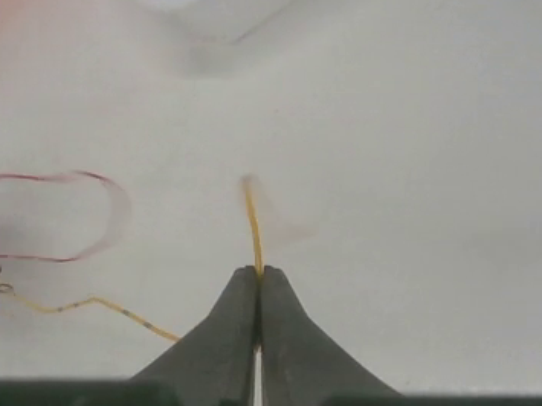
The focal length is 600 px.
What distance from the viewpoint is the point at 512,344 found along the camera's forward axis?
0.369 metres

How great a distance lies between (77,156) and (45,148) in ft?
0.126

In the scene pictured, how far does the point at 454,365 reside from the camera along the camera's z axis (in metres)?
0.379

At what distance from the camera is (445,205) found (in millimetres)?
416

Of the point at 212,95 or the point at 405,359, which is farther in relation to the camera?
the point at 212,95

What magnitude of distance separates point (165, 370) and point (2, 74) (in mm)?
598

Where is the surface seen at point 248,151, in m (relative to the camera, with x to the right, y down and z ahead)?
(-0.018, -0.042, 0.489)

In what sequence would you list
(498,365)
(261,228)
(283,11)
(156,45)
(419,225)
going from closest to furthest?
(498,365) < (419,225) < (261,228) < (283,11) < (156,45)

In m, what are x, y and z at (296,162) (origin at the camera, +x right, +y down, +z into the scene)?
(0.021, -0.032, 0.470)

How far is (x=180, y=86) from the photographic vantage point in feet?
1.757

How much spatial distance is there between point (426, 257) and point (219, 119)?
21.1 centimetres

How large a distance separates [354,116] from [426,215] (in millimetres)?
100

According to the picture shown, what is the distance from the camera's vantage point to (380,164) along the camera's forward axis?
44.4 centimetres

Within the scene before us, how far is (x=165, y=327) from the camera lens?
0.445 metres

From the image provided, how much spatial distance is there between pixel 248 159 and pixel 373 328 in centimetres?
17.1

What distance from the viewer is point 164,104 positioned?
534 mm

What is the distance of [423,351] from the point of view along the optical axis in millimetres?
389

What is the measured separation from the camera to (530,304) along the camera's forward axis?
373mm

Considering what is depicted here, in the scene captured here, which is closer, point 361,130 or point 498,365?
point 498,365

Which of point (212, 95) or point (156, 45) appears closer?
point (212, 95)

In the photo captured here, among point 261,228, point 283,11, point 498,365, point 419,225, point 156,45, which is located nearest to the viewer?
point 498,365

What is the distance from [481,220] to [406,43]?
159mm

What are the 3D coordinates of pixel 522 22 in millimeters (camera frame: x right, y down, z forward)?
(190, -136, 453)
